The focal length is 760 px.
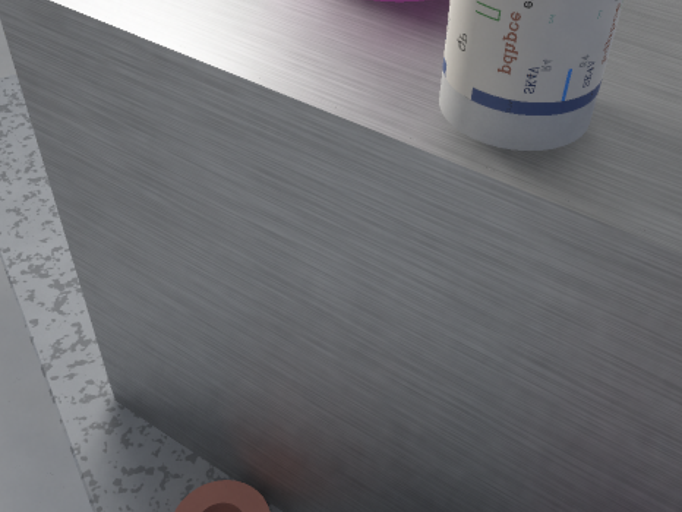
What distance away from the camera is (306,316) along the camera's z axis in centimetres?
37.6

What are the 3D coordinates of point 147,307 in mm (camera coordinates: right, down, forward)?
(-118, 32, 474)

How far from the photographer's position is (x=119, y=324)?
1.681ft

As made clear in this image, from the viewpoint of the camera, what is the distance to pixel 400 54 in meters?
0.320

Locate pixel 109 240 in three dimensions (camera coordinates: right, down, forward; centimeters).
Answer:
(-13.5, -0.9, 45.2)

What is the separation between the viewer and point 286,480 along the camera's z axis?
50.1 cm

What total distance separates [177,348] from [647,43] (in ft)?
1.051

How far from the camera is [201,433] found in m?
0.538

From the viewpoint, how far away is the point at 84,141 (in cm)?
40.4

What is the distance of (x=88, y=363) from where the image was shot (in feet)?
2.051

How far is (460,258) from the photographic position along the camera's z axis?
291mm

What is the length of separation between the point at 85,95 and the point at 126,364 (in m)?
0.229

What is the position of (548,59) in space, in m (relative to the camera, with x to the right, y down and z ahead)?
(0.068, -0.065, 0.245)

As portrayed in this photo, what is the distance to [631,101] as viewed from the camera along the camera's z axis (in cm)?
29.7
